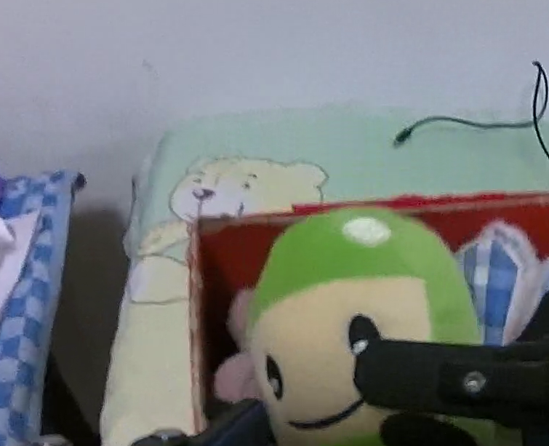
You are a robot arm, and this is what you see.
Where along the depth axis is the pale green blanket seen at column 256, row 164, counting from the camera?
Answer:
The scene depth at the pale green blanket seen at column 256, row 164 is 56.9 cm.
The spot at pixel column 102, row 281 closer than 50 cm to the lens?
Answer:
No
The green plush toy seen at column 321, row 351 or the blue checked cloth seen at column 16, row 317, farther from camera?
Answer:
Of the pair the green plush toy seen at column 321, row 351 and the blue checked cloth seen at column 16, row 317, the one farther out is the blue checked cloth.
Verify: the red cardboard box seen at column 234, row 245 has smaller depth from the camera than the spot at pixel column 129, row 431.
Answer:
Yes
